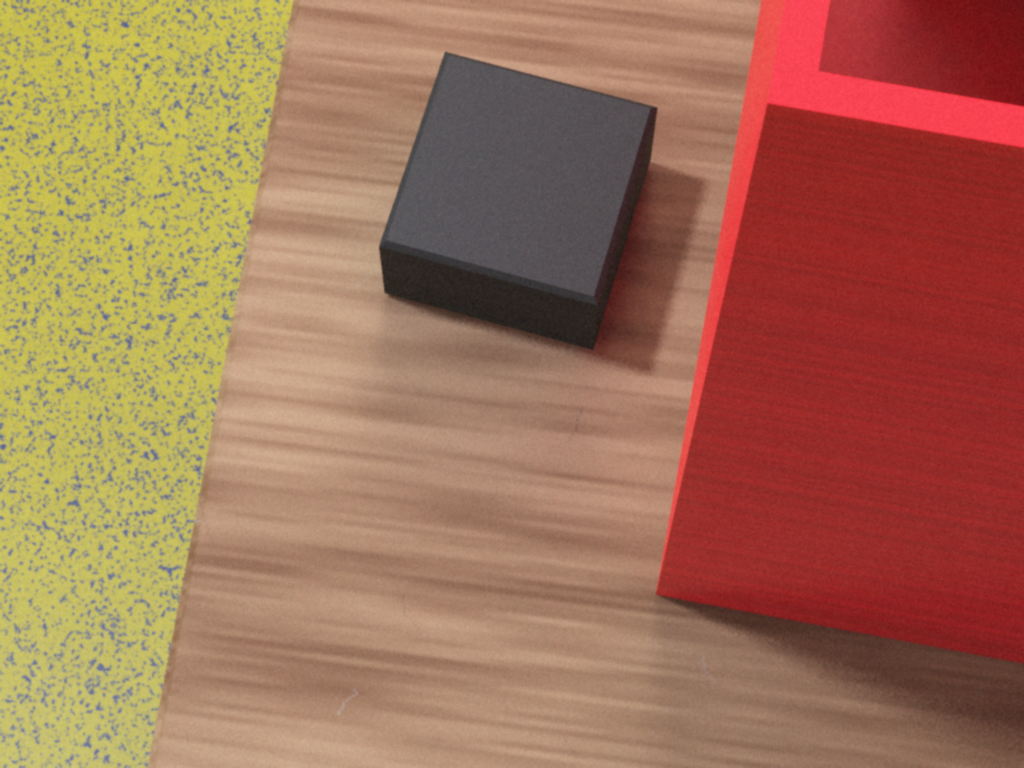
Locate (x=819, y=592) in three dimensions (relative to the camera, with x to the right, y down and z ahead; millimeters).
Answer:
(60, 40, 462)

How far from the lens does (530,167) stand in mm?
488

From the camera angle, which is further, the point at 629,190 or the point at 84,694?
the point at 84,694

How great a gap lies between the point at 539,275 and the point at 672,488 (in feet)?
0.175

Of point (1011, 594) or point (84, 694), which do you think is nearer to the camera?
point (1011, 594)

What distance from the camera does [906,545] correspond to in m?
0.424

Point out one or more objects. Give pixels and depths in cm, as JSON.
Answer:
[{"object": "block", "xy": [517, 200], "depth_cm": 48.6}]

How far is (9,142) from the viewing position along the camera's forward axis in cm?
155.3

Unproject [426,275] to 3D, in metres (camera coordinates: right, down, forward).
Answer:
(-0.018, -0.022, 0.491)

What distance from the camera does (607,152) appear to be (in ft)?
1.606

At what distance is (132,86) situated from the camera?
1.568 meters

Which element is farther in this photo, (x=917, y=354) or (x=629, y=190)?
(x=629, y=190)

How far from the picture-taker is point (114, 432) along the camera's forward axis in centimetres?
148.5

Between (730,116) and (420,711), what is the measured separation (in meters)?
0.148

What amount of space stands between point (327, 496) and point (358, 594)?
0.022 m

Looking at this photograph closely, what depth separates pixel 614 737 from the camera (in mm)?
475

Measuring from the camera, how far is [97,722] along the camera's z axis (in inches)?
55.96

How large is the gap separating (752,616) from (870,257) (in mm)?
182
